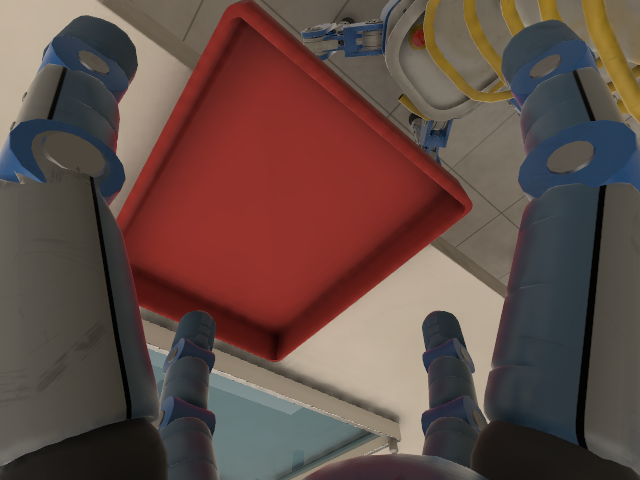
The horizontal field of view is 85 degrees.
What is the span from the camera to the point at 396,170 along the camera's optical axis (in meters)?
0.373

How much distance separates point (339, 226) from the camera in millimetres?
419

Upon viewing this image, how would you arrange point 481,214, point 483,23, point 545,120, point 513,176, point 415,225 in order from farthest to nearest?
point 481,214, point 513,176, point 483,23, point 415,225, point 545,120

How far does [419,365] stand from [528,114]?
60.4 cm

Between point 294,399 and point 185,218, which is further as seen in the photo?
point 294,399

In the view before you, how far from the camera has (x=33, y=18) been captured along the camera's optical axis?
29.1 centimetres

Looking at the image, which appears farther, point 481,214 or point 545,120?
point 481,214

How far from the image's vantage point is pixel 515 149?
116.5 centimetres

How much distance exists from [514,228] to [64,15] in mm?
1466

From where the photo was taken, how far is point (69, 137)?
0.061 m

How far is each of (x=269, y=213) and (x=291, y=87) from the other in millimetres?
144

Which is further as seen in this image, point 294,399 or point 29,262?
point 294,399

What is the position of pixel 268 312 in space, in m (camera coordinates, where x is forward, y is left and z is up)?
(0.518, 0.077, -0.108)

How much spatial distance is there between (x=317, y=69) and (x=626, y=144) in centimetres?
25.1

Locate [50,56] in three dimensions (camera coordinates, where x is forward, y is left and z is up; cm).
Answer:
(7.4, 5.7, 3.9)

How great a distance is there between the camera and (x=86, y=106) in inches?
2.75

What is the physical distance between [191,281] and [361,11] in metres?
0.852

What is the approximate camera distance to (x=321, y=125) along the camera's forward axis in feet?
1.124

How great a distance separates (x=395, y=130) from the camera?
32.0 cm

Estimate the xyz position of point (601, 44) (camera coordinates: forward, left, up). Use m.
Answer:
(0.370, -0.300, 0.209)

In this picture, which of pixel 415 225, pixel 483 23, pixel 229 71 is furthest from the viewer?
pixel 483 23

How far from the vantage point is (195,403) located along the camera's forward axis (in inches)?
5.08

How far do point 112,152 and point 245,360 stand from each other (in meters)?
0.588
